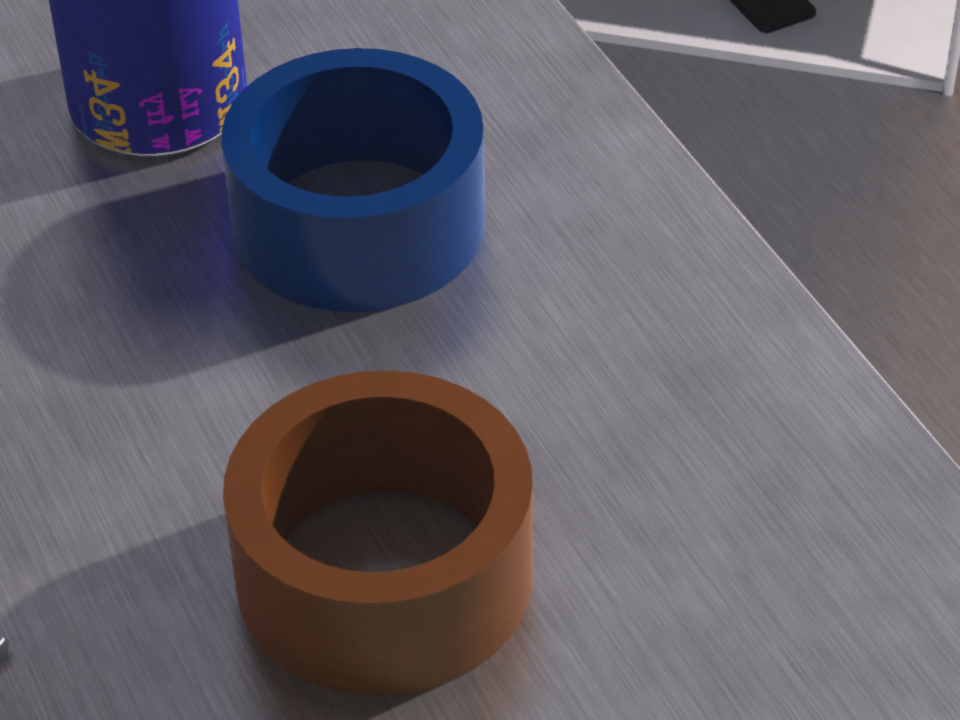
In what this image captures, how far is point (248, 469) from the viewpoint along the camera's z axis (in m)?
0.773

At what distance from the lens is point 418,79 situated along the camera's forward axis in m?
0.913

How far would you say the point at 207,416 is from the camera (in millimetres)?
856

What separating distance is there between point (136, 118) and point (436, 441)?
219mm

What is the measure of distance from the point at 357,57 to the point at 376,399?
7.23 inches

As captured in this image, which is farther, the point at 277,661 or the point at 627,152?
the point at 627,152

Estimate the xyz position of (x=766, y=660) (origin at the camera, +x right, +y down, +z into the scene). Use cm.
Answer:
(9.4, 9.9, 77.5)

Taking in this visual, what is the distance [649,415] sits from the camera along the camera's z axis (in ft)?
2.797

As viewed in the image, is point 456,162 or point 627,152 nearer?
point 456,162

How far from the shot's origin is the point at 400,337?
2.895 feet

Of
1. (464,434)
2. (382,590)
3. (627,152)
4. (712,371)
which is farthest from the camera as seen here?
(627,152)

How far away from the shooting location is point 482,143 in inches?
35.06

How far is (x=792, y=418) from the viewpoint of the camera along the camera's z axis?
85.1cm

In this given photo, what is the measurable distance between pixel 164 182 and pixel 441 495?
8.05 inches

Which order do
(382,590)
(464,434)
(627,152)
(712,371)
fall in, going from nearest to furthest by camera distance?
1. (382,590)
2. (464,434)
3. (712,371)
4. (627,152)

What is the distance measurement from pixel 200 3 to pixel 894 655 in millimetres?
364

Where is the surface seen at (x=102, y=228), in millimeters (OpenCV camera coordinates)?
(-148, -52, 927)

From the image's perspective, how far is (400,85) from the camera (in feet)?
3.020

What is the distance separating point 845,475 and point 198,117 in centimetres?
30.0

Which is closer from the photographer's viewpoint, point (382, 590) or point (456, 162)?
point (382, 590)

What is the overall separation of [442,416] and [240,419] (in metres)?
0.096

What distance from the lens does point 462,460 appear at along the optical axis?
0.801 m

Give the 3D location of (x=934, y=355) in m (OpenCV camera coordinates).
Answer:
(0.414, -0.004, 2.150)
